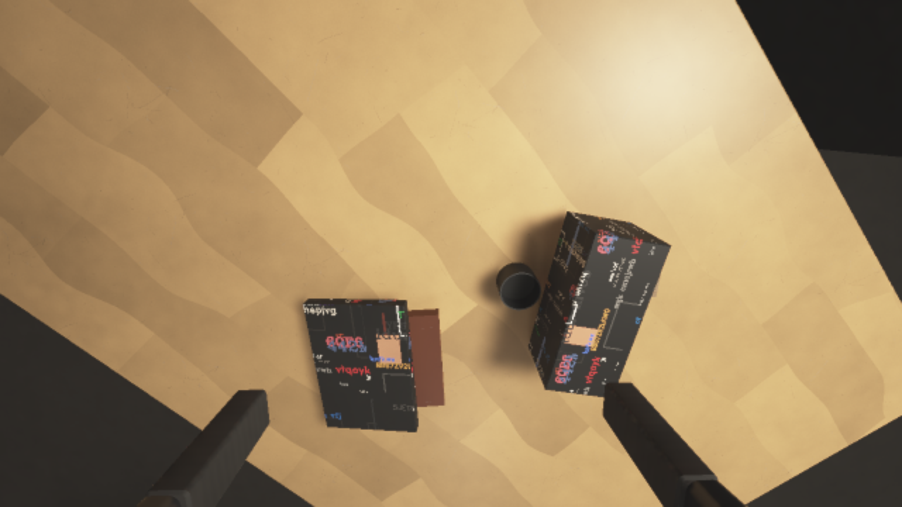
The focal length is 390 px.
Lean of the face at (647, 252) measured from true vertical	90°
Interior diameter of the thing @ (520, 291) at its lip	2.9 centimeters
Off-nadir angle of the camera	20°
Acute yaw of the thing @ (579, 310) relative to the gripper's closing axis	80°
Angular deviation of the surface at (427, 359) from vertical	90°
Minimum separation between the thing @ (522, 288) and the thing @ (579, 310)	0.9 centimeters
